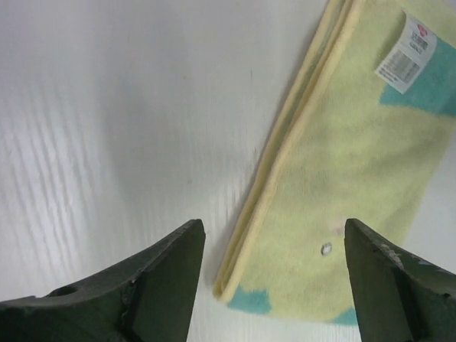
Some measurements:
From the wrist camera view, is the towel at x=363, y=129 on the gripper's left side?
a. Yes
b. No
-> b
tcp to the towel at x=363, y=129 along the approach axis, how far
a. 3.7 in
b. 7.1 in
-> a
